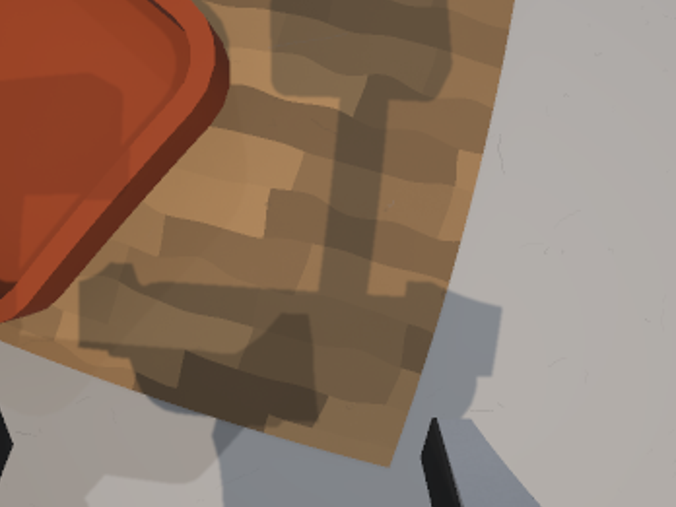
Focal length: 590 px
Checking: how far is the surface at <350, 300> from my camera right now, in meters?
That's 0.194 m.

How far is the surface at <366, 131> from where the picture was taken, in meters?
I'd estimate 0.191 m.

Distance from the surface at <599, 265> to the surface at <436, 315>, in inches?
Approximately 2.4 in.

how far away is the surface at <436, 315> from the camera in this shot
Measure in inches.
About 7.6 in.

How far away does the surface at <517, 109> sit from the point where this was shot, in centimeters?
Roughly 19.1 cm from the viewpoint.

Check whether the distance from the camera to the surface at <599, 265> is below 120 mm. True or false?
False.

